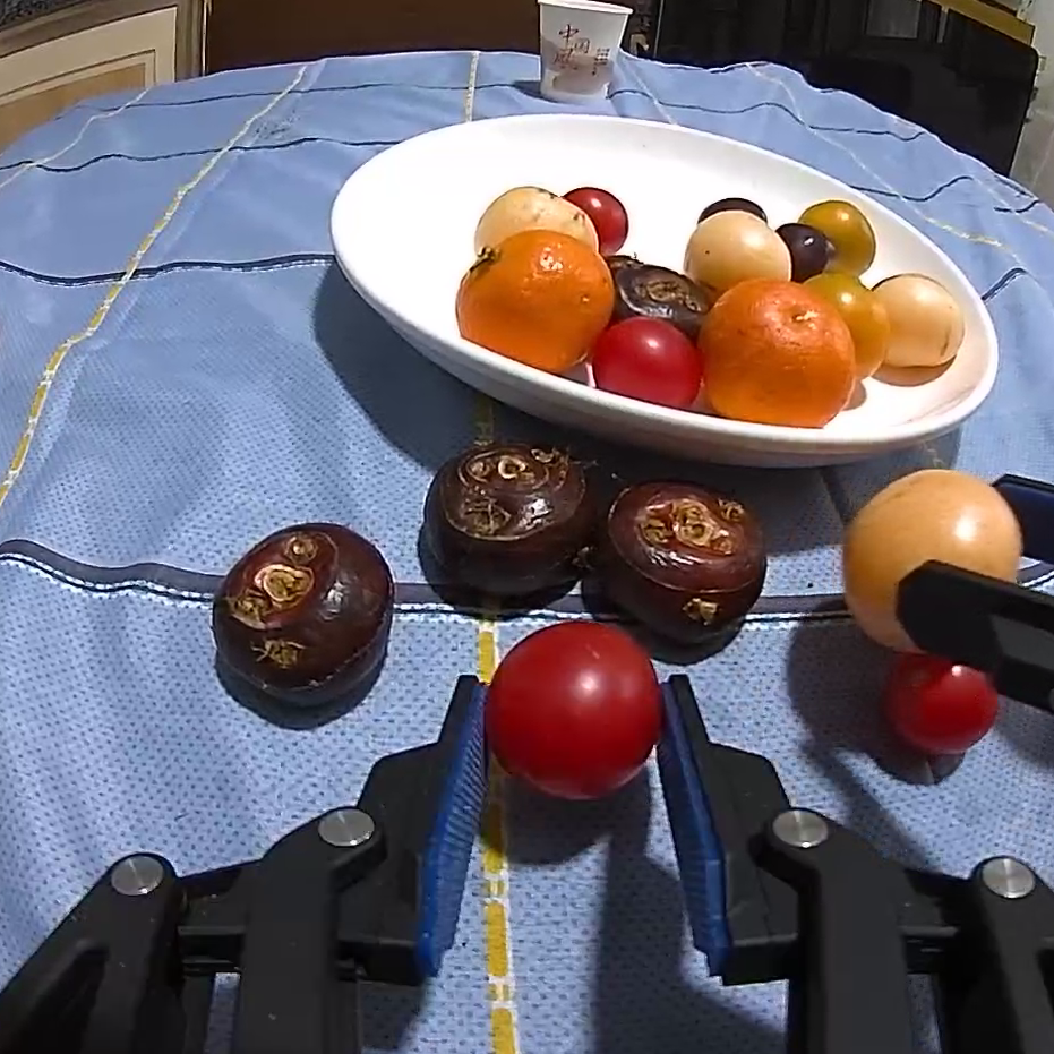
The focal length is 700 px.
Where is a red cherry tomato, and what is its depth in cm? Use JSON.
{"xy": [573, 710], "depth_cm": 10.6}
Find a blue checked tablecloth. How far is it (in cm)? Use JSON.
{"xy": [73, 710], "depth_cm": 12.3}
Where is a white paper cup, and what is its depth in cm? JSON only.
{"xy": [584, 50], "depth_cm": 43.5}
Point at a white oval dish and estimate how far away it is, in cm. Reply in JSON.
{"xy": [401, 223], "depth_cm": 24.7}
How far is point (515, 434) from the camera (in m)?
0.200
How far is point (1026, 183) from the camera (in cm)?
137.3
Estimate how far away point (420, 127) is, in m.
0.396
